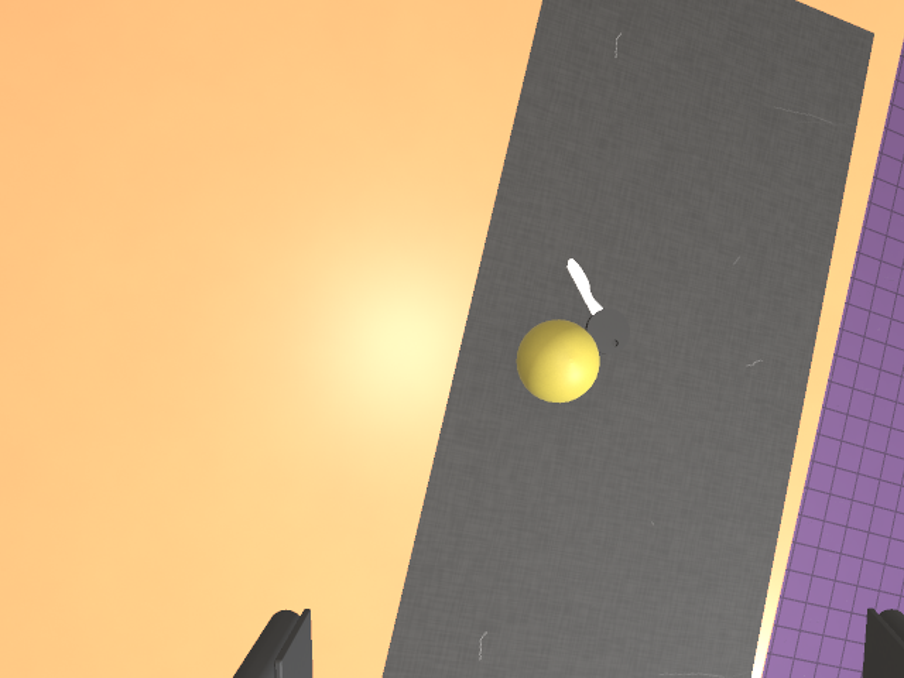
gripper-frame in-plane end effector move to the key seen at 601,318: 1.2 in to the right / 0.5 in up
fingertip-to-ball seen at 558,360 distance: 10.5 in
in-plane offset from the tool axis to pixel 143,205: 7.5 in to the left / 2.9 in up
pixel 773,177 ahead of fingertips along the approach axis: 14.4 in
tool tip to pixel 836,181: 16.8 in
